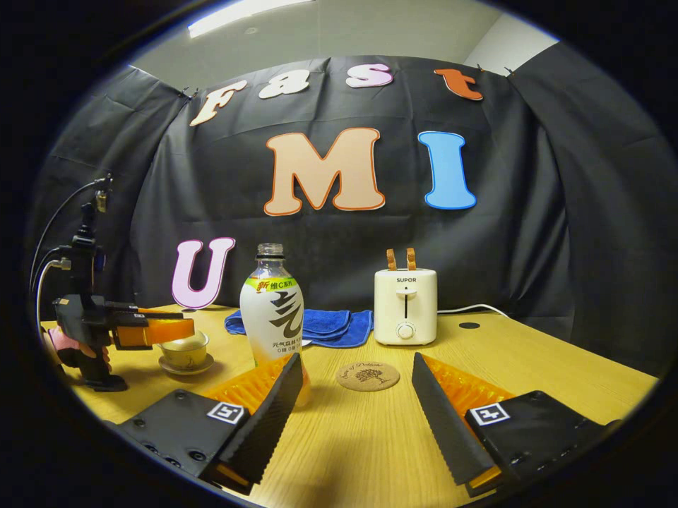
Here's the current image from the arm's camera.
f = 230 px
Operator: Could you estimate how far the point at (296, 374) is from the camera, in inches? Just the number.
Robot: 4.9
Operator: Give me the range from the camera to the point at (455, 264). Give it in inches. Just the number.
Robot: 23.6
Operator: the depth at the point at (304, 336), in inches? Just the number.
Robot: 17.2
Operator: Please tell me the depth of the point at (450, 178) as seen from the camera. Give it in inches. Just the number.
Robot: 23.8
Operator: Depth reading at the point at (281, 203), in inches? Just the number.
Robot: 27.2
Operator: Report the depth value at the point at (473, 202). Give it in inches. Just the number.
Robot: 23.1
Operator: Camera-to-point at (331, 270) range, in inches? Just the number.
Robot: 27.2
